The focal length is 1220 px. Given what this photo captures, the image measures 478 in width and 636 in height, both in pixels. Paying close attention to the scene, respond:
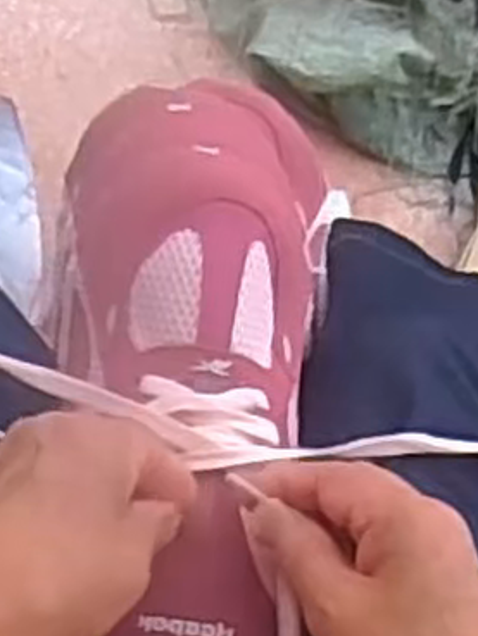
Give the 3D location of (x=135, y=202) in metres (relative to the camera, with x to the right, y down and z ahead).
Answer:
(-0.041, -0.045, 0.485)

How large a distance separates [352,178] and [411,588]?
64.5 cm

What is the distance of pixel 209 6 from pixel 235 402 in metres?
0.618

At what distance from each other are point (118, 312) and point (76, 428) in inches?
4.35

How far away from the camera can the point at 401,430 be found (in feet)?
1.547

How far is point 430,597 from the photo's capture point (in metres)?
0.364

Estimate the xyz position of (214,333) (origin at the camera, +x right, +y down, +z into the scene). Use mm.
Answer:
(-9, 6, 459)

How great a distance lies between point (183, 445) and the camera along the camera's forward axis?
440 mm

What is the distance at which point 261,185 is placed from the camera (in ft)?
1.627

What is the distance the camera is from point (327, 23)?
0.935m

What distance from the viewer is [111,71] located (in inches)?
39.05

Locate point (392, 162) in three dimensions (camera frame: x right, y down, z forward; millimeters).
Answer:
(120, -120, 983)

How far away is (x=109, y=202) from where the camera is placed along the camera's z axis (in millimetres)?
496

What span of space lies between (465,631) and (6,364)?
19.9 cm

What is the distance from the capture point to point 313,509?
406mm

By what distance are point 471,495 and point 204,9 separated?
24.38 inches

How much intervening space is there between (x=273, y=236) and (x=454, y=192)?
522 mm

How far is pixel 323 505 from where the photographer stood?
0.401m
